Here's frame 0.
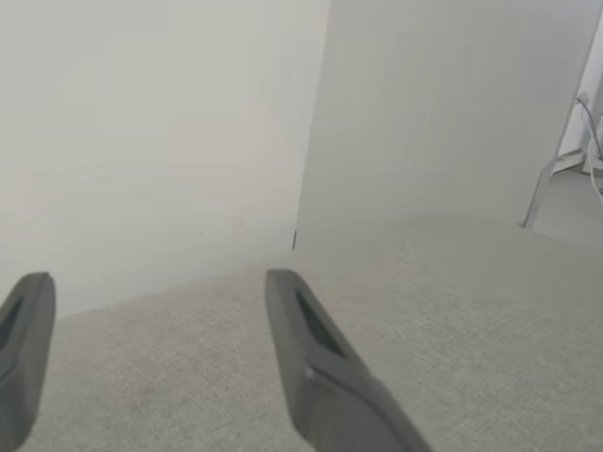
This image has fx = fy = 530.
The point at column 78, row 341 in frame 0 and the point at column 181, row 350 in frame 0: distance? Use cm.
about 6.4 cm
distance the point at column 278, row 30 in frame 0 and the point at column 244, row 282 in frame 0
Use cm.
about 31.2 cm
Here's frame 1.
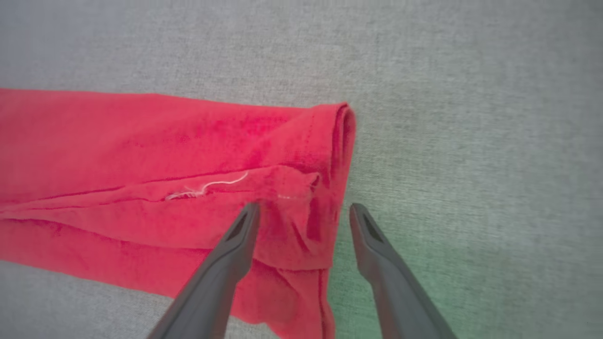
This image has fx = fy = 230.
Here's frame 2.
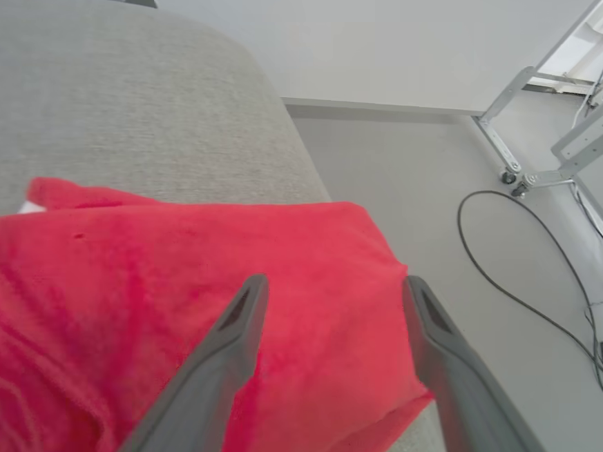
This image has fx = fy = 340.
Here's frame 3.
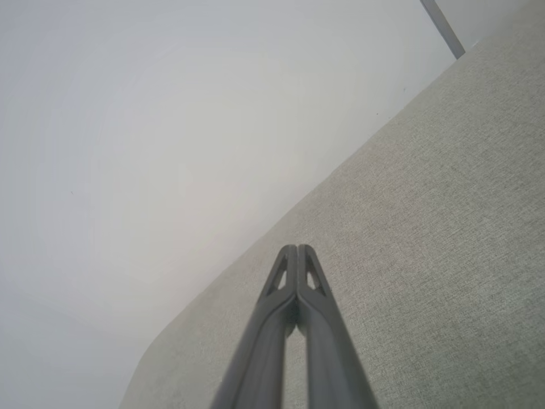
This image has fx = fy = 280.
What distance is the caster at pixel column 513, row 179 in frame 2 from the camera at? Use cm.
about 69.8 cm
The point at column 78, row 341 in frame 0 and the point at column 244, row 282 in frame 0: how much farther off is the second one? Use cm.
about 9.3 cm
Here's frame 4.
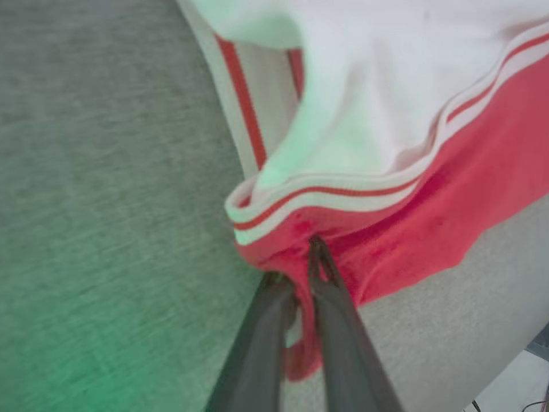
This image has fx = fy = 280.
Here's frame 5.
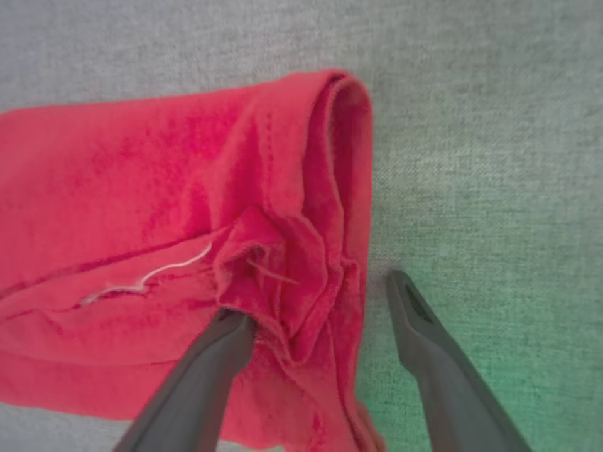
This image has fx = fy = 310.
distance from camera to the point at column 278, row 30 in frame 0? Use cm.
about 58.0 cm
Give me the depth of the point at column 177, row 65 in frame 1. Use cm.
about 15.6 cm
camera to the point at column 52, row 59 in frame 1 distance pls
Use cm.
about 18.3 cm
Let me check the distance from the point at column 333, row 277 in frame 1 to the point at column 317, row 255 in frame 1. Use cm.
about 1.8 cm
